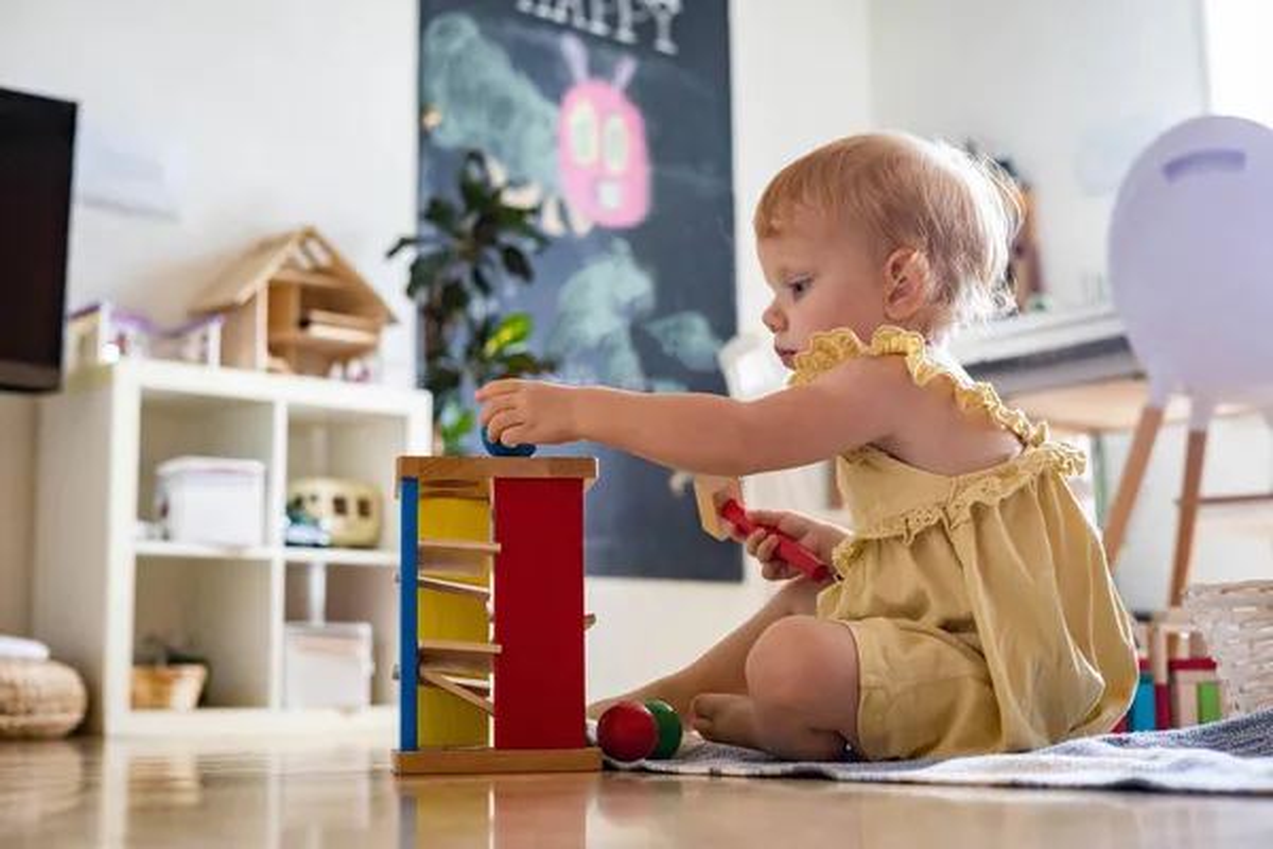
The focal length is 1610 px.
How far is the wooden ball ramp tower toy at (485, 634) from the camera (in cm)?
116.7
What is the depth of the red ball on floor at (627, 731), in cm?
123.2
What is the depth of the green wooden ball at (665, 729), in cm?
126.9
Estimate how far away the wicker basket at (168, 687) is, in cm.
274.8
